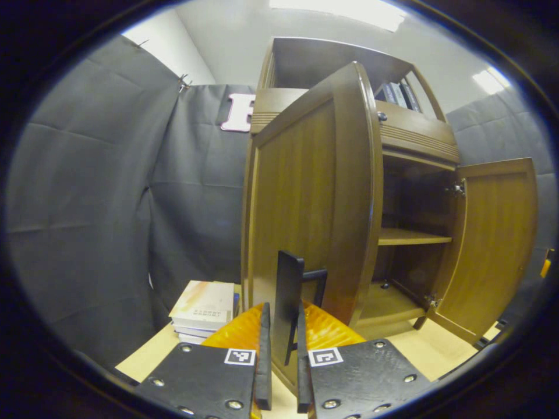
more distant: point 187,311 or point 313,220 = Point 187,311.
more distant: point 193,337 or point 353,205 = Point 193,337.
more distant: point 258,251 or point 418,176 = Point 418,176.
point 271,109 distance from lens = 377 millimetres.
